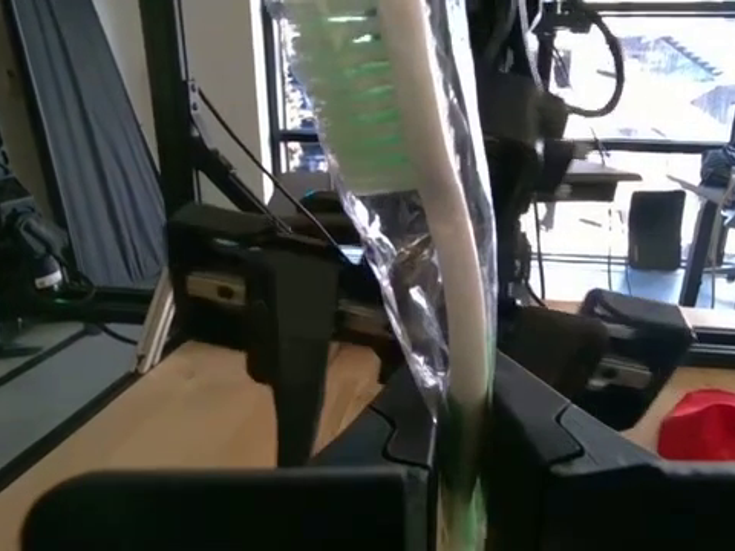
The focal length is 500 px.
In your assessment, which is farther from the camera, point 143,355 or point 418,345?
point 143,355

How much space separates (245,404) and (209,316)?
32.7 cm

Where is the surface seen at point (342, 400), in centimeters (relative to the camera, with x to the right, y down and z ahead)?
(-2.3, 12.2, 48.9)

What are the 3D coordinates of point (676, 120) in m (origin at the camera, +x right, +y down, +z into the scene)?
(1.925, -0.971, 2.902)

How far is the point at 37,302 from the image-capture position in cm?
69.7

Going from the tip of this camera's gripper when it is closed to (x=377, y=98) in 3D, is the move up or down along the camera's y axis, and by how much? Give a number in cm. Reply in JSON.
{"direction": "up", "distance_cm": 4.4}

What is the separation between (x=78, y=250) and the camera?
2488mm

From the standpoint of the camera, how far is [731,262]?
9.402 ft

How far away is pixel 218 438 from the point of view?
1.444 feet

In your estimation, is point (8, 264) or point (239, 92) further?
point (239, 92)

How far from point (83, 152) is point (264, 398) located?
8.229 ft

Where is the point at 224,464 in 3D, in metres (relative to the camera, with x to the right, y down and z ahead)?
(-0.114, 0.152, 0.409)

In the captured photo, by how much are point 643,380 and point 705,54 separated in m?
3.521

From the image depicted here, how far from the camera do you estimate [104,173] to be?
267.4 centimetres

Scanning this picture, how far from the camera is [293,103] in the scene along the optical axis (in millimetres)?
3535

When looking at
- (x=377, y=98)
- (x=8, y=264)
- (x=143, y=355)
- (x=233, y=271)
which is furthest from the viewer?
(x=8, y=264)

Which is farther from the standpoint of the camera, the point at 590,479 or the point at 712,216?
the point at 712,216

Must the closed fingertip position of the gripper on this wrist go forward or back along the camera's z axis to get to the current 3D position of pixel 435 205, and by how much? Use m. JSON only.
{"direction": "back", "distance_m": 0.035}

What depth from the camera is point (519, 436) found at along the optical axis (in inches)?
2.56

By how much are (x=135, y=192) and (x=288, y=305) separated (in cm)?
307.9

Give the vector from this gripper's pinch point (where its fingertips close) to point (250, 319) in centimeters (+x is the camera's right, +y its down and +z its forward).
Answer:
(-5.9, -0.4, 5.9)

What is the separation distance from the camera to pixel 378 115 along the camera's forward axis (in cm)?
7.3

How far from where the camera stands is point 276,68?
3472mm

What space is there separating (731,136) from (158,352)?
3477mm

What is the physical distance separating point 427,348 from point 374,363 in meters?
0.479

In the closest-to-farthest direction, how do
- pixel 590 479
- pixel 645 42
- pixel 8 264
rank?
pixel 590 479
pixel 8 264
pixel 645 42

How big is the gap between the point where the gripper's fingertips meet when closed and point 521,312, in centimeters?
5.3
